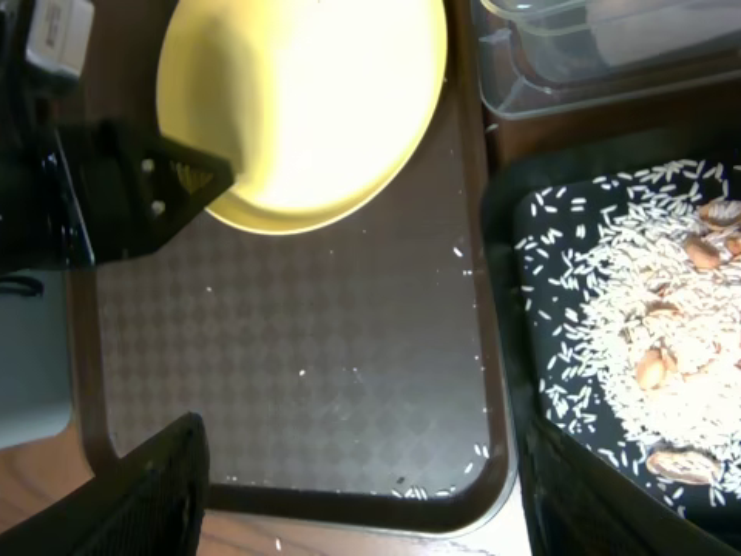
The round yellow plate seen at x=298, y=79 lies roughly 25.4 centimetres from the fingertips.
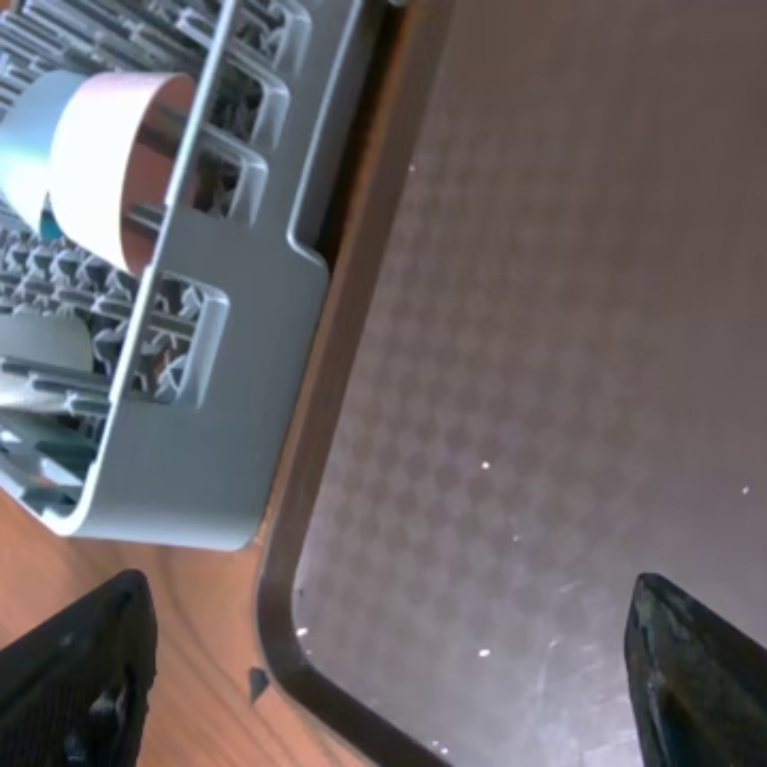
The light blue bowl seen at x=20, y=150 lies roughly 43.9 centimetres from the fingertips.
